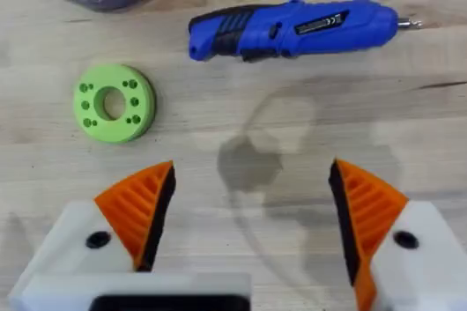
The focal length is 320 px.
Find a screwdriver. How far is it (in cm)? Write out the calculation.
Location: (292, 31)
Edge pixels: (188, 39), (398, 18)
Apparent size = √((398 − 188)² + (39 − 18)²) = 211 px
Real size ≈ 20.1 cm
Depth = focal length × real size ÷ apparent size = 320 × 20.1 ÷ 211 = 30.5 cm
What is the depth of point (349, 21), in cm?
29.7
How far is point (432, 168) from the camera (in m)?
0.34
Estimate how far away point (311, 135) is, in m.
0.35
